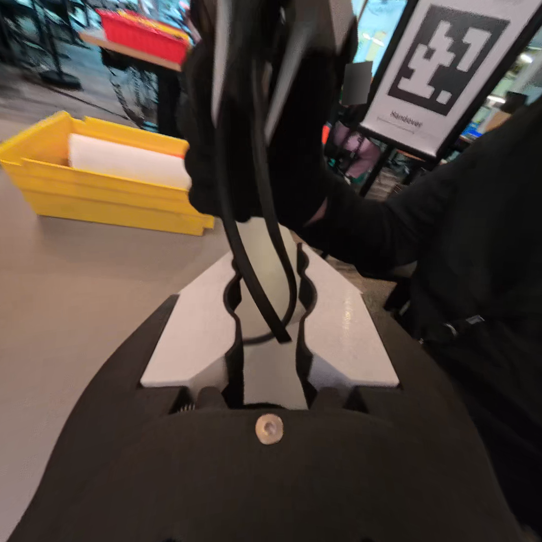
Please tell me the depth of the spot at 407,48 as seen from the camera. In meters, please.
Roughly 0.503 m.
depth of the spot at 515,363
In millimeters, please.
Roughly 245 mm.
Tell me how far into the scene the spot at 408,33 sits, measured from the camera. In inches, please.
Roughly 19.4 in.
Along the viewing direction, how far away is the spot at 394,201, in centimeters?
Roughly 37.9 cm.
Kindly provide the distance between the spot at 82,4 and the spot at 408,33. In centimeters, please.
Roughly 640.9 cm.
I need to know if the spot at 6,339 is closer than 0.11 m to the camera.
Nope.
